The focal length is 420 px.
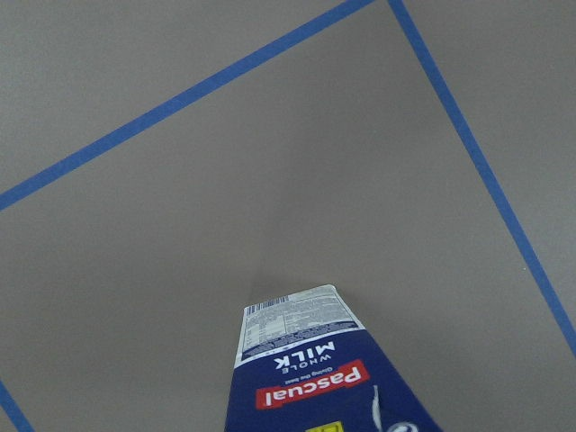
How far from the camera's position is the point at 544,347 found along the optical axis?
0.331 m

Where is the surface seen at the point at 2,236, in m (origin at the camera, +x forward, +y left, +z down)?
(0.298, 0.205, 0.013)

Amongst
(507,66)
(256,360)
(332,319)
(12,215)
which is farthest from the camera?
(507,66)

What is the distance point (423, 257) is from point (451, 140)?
0.092m

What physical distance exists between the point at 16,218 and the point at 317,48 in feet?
0.819

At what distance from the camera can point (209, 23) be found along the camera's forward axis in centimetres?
30.2

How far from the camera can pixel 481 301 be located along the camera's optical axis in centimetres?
32.6

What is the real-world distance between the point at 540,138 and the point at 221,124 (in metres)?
0.244

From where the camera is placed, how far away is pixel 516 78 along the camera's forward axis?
320mm

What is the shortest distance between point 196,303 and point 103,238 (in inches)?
3.25

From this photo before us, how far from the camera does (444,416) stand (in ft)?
1.074

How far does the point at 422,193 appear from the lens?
0.319m

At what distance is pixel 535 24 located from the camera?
1.046 feet

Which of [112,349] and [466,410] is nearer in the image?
[112,349]

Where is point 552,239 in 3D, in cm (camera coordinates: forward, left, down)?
(32.8, -20.7, 1.7)

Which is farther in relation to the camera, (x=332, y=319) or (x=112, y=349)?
(x=112, y=349)

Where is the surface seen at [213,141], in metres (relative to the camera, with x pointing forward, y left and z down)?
(0.306, 0.055, -0.056)

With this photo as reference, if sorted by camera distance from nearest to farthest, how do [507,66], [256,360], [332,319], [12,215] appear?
[256,360], [332,319], [12,215], [507,66]

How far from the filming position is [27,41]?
0.294 meters

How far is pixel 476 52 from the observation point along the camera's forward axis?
31.7 cm

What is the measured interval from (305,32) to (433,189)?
151mm

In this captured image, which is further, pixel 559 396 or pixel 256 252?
pixel 559 396

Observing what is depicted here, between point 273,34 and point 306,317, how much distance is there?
203 millimetres
